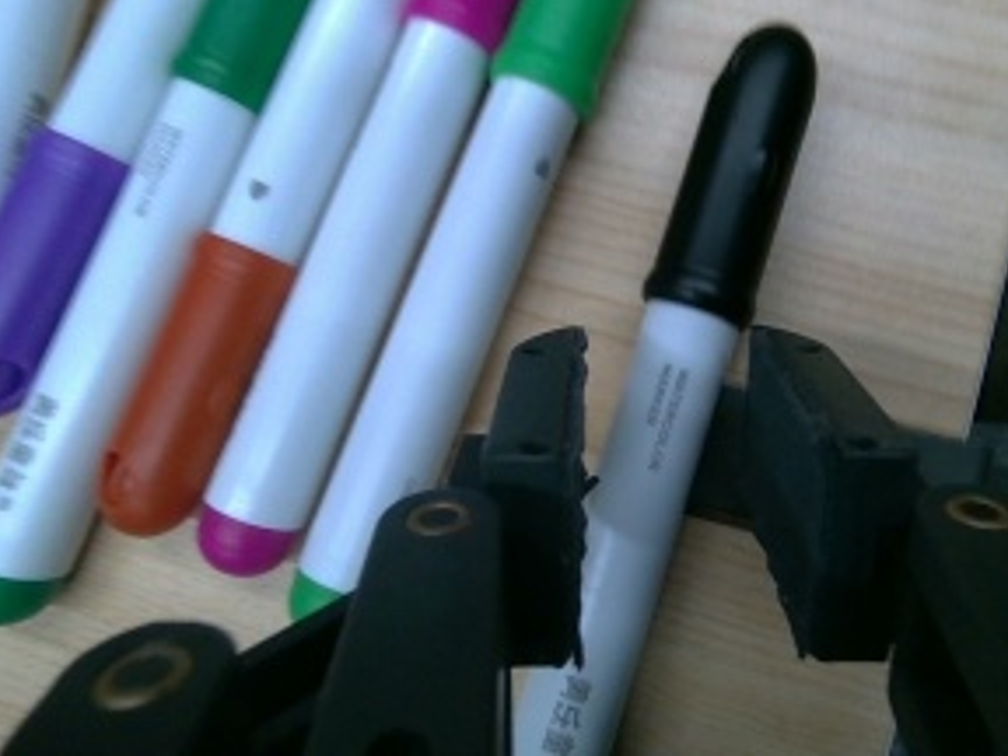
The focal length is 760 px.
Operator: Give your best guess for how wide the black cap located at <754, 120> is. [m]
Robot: 0.015 m
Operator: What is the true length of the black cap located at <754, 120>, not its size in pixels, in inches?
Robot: 1.7 in
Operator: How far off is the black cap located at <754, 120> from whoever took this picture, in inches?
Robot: 4.5 in
